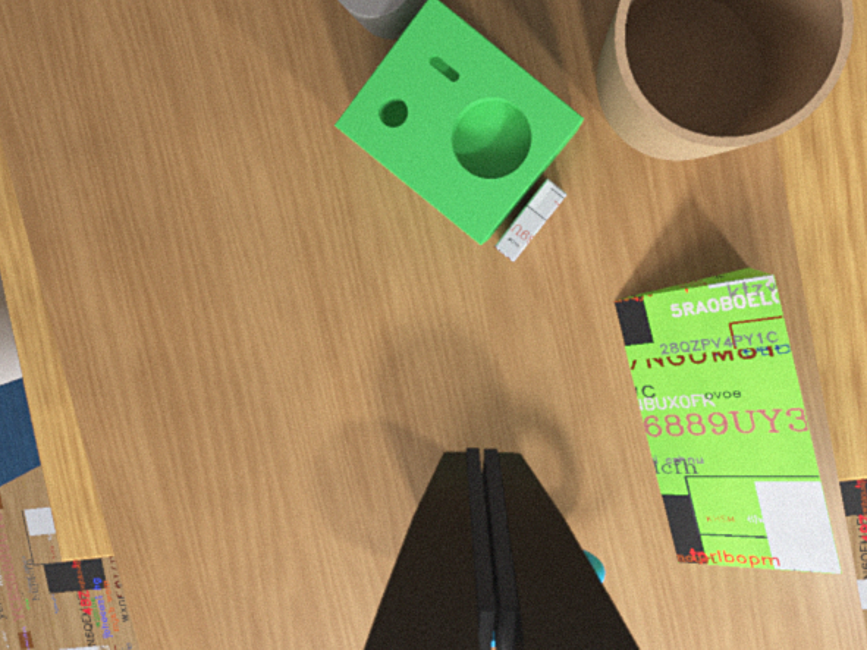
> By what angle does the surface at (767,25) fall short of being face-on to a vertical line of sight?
89 degrees
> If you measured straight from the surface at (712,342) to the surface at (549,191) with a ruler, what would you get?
11.8 centimeters
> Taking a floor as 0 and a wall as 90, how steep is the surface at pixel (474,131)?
0 degrees
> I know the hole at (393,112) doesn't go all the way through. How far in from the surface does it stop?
1.4 centimeters
